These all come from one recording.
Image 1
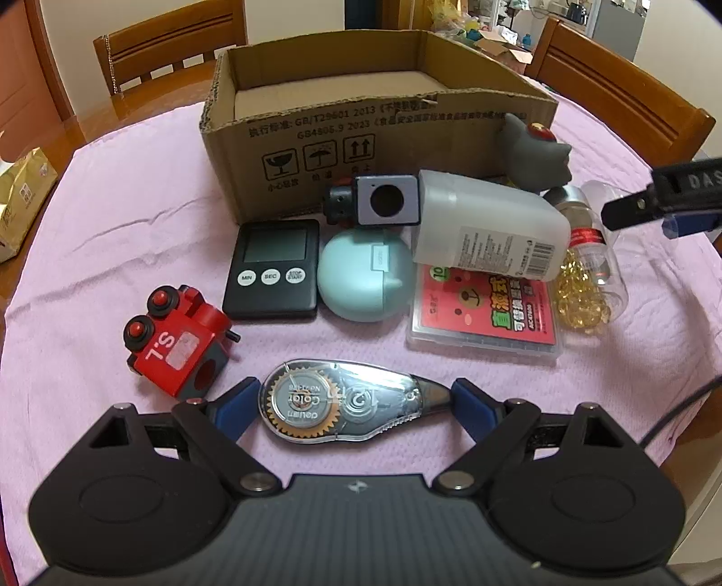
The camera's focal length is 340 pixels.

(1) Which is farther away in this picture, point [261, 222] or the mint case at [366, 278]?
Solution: point [261, 222]
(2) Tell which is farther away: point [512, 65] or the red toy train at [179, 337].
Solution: point [512, 65]
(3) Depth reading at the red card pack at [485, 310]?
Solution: approximately 17.0 centimeters
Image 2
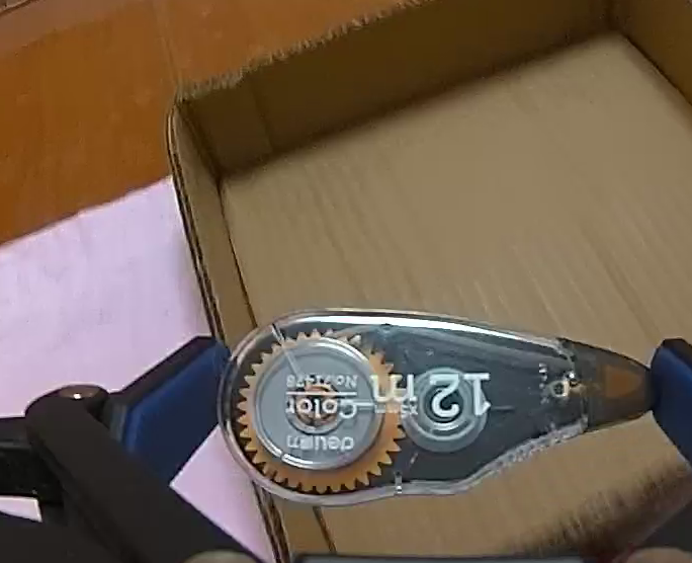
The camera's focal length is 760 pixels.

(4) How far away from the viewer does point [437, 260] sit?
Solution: approximately 33.9 centimeters
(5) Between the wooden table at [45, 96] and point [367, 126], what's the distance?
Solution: approximately 23.8 centimeters
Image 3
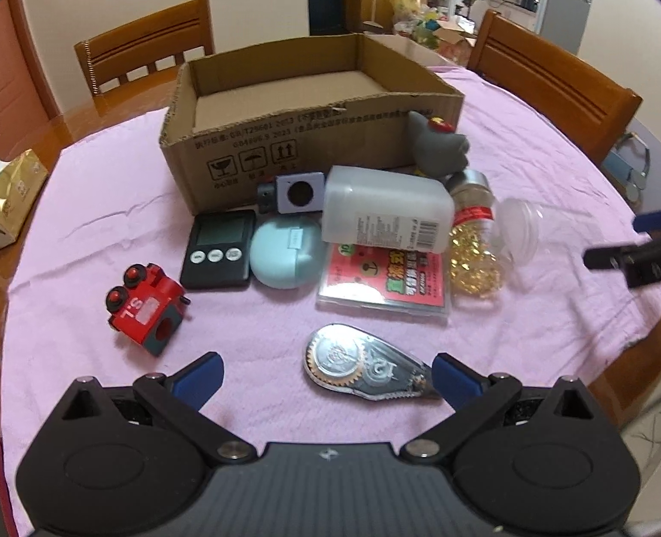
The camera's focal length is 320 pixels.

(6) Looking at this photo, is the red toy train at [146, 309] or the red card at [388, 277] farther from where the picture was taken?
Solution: the red card
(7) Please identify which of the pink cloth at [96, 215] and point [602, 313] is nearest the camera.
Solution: point [602, 313]
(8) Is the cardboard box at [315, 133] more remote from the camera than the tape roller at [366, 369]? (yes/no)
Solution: yes
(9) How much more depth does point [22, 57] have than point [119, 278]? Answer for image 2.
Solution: approximately 12.7 centimeters
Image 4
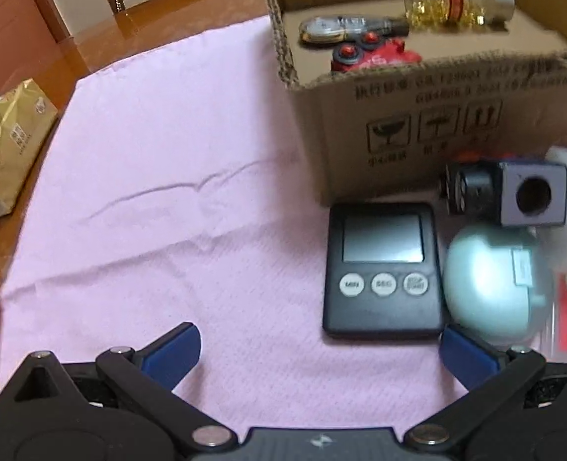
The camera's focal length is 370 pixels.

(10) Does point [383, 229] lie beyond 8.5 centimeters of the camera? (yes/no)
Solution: yes
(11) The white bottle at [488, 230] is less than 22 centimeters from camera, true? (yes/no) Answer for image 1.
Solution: yes
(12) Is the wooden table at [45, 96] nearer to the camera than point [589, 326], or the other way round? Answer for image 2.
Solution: point [589, 326]
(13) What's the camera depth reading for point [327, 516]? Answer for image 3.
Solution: approximately 4.1 centimeters
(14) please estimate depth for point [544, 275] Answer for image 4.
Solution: approximately 12.8 centimeters
